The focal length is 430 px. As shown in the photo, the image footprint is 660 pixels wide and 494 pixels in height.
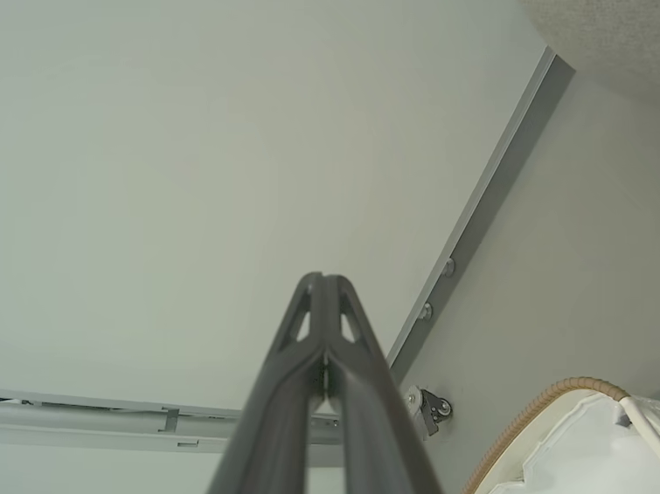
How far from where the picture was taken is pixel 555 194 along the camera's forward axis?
65.6cm

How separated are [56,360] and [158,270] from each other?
0.908 feet

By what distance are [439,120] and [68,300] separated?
0.664 meters

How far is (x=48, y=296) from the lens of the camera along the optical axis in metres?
0.676

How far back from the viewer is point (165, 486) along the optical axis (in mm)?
685

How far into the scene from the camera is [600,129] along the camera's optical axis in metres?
0.601

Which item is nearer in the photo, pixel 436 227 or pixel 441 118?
pixel 441 118

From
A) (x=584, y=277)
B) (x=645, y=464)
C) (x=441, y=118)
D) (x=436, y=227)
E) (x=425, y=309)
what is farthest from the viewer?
(x=425, y=309)

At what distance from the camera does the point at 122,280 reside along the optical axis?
0.693m

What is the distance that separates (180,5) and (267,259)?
15.36 inches

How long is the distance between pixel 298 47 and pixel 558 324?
52.1cm

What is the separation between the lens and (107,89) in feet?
1.793

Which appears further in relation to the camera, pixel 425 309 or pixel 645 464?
pixel 425 309

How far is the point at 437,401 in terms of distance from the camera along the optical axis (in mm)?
780

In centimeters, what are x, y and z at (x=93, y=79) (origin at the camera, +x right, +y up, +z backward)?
(-30.6, 21.7, -53.6)

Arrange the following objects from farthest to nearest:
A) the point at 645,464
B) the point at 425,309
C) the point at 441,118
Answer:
the point at 425,309
the point at 441,118
the point at 645,464

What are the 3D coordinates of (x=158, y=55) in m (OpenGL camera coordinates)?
(-0.221, 0.248, -0.540)

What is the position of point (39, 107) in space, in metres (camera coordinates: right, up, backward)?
(-0.380, 0.183, -0.537)

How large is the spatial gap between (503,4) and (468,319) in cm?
50.8

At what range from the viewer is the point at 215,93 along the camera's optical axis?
1.895 feet

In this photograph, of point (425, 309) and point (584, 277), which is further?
point (425, 309)

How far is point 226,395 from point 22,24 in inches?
28.12

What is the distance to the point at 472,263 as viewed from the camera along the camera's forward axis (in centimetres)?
81.4
